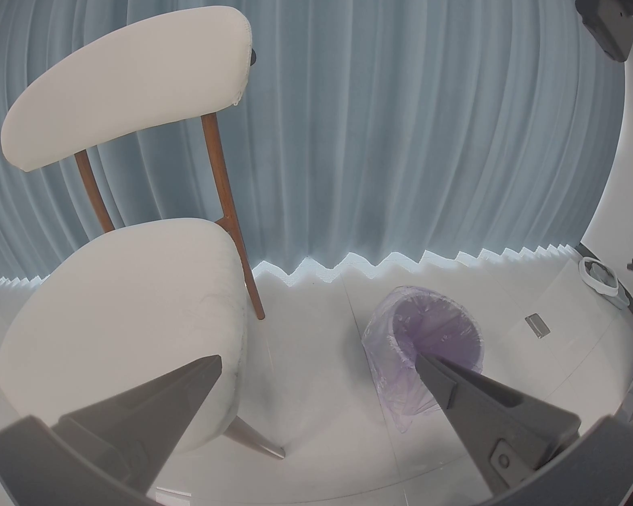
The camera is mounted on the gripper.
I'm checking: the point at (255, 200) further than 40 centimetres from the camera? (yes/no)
yes
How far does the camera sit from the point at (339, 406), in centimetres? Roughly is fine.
approximately 50 centimetres
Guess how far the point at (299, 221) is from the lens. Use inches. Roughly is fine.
approximately 30 inches
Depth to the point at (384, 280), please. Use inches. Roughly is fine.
approximately 36 inches
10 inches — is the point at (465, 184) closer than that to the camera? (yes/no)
no
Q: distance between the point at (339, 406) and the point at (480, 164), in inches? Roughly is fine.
approximately 40 inches
